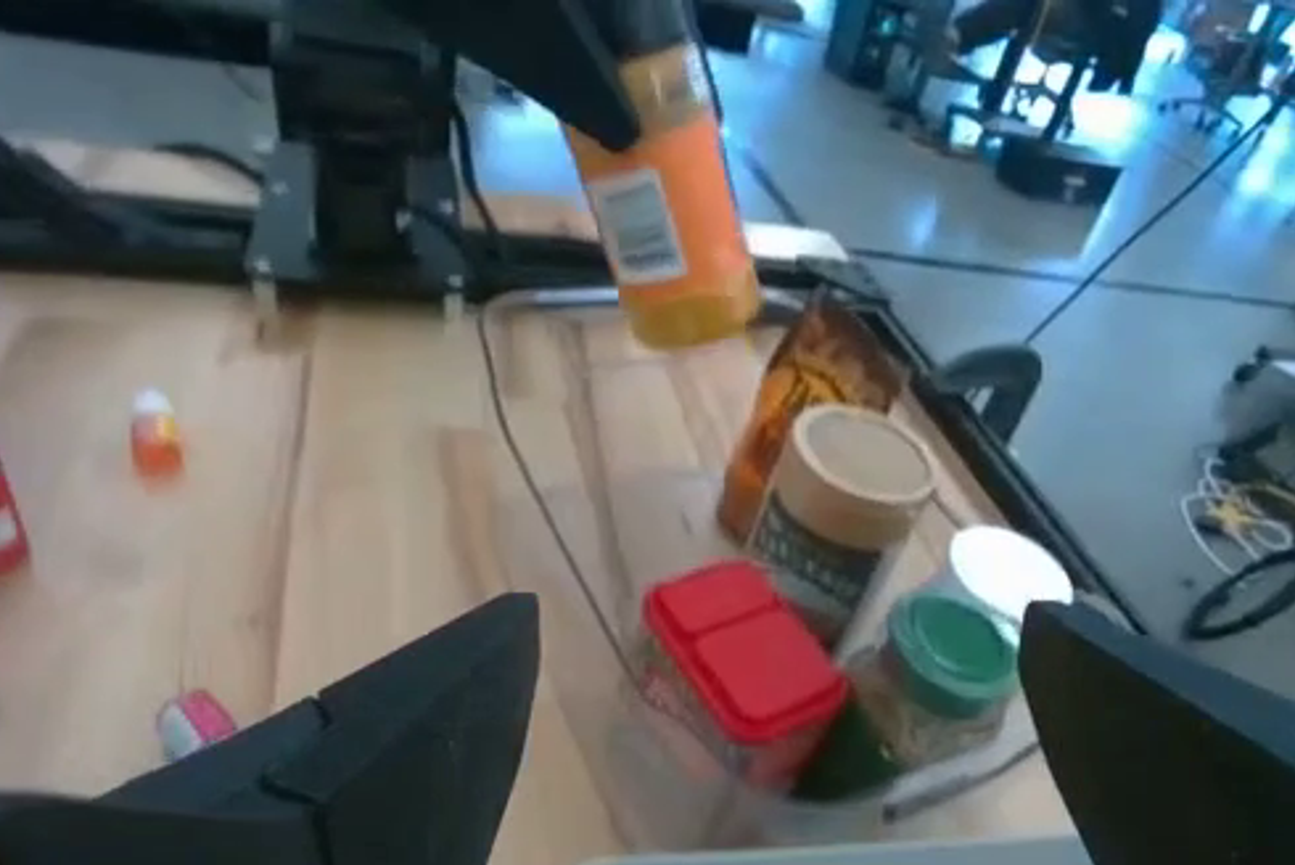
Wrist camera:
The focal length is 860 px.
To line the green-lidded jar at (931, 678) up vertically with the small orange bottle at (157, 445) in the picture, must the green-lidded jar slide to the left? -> yes
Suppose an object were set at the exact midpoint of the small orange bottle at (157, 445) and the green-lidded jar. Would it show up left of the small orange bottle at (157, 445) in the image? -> no
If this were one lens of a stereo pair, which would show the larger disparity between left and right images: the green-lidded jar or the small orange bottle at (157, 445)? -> the green-lidded jar
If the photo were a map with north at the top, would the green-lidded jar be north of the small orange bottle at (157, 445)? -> no
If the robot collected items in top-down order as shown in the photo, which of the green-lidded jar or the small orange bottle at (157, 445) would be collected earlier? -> the small orange bottle
